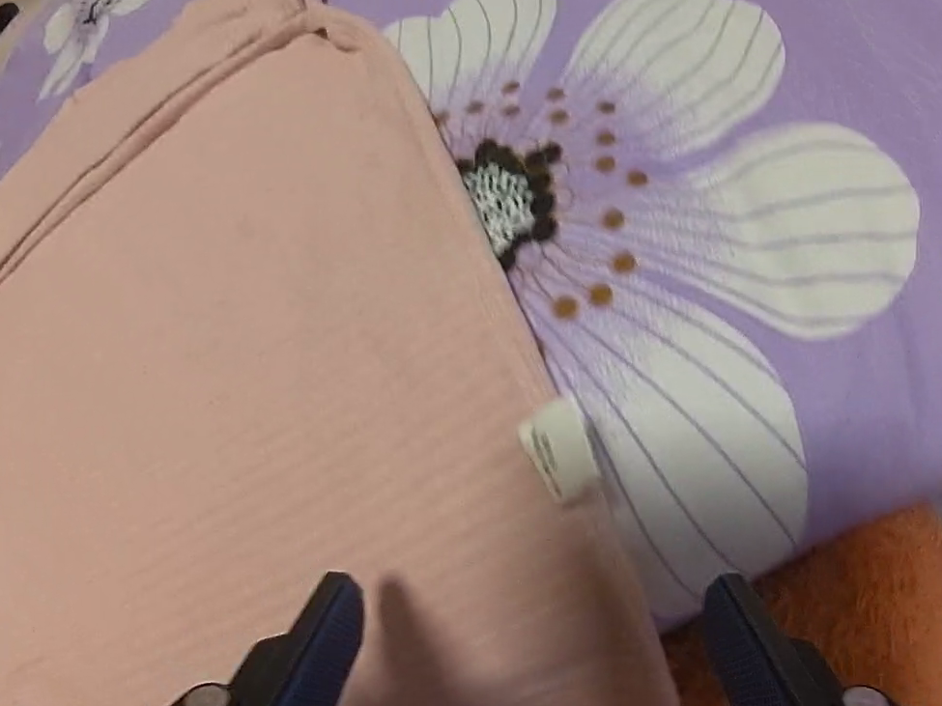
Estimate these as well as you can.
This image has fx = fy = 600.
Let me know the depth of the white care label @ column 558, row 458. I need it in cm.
Looks like 12.6 centimeters.
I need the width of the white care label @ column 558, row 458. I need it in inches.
0.5 inches or so.
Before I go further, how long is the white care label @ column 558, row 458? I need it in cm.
About 2.1 centimeters.
